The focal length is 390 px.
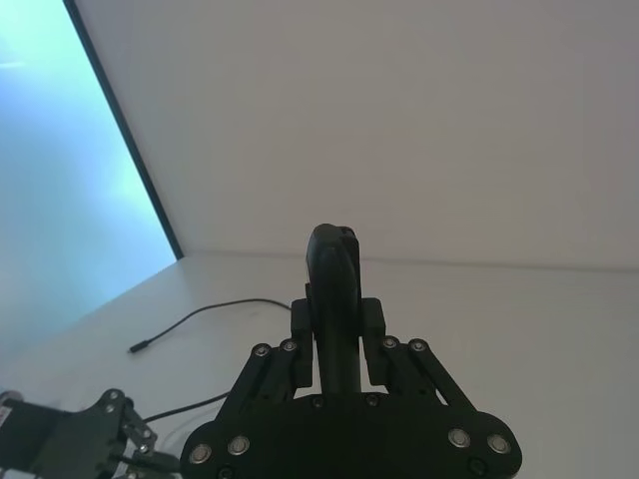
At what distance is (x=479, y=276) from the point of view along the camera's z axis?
0.625 meters

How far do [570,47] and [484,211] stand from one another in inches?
9.90

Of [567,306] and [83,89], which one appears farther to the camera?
[83,89]

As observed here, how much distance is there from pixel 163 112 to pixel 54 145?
27.6 centimetres

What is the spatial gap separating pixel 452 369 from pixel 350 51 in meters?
0.491

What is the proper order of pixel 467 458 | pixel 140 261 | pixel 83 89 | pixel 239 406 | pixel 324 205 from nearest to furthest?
pixel 467 458
pixel 239 406
pixel 324 205
pixel 83 89
pixel 140 261

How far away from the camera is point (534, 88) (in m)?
0.522

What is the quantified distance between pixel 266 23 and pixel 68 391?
2.223ft

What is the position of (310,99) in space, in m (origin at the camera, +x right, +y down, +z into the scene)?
(-0.020, -0.247, 0.689)

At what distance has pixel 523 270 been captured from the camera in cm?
60.8

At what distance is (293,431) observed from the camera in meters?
0.108

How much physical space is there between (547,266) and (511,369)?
9.29 inches

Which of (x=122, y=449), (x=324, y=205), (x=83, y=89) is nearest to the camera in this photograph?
(x=122, y=449)

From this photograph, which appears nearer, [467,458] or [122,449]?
[467,458]

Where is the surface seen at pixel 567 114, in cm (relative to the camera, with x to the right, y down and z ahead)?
(32.9, -16.8, 51.9)

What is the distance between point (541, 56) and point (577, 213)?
22.9 cm

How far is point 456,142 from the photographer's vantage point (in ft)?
1.989

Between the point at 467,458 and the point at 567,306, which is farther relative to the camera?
the point at 567,306

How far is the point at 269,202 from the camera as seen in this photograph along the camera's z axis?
0.852 m

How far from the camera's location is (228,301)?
75.4cm

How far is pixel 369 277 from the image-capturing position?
0.711 meters

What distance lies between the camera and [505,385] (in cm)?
44.0

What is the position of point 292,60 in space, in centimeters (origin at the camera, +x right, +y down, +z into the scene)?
(-5.0, -30.8, 67.0)
